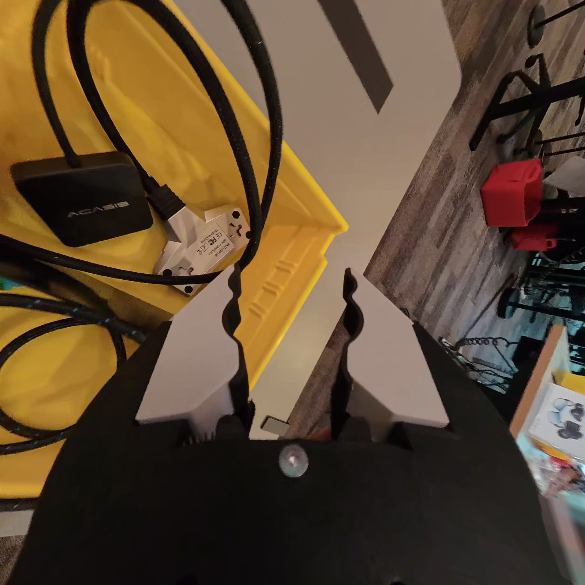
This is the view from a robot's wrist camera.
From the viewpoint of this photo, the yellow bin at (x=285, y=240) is 9.3 inches away.
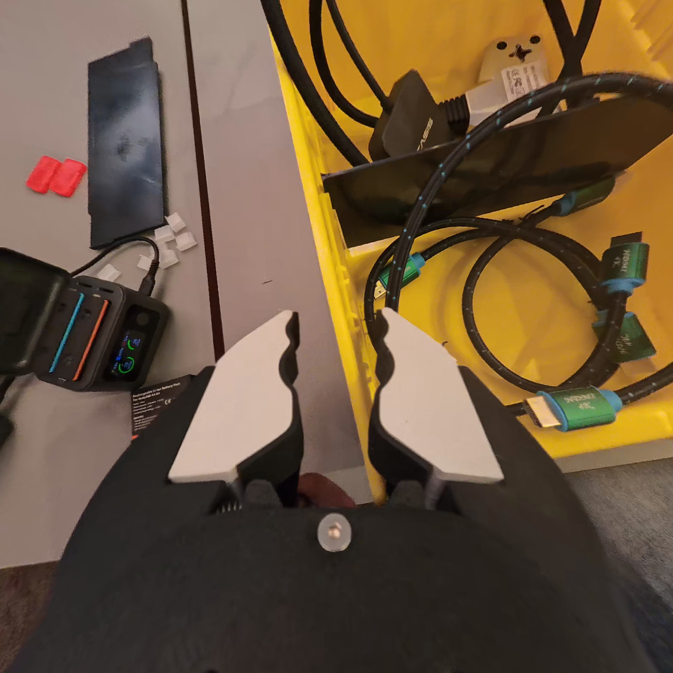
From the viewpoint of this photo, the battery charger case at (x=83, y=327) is 7.3 inches away.
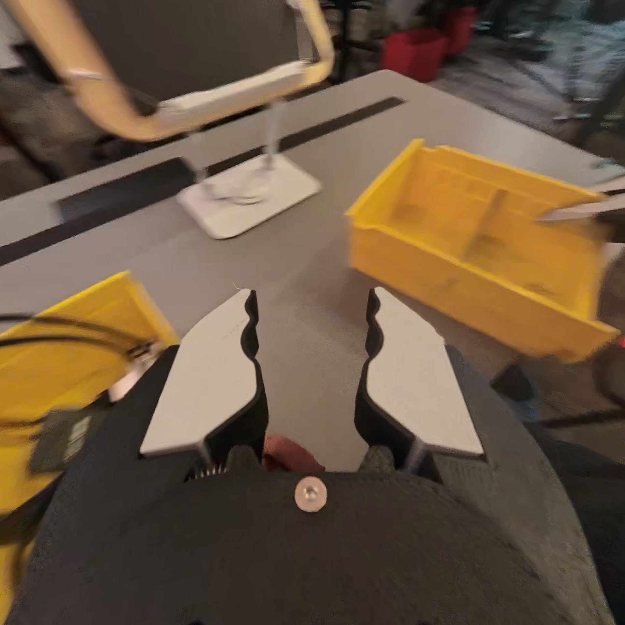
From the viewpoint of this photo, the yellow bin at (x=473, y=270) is 10.8 inches away.
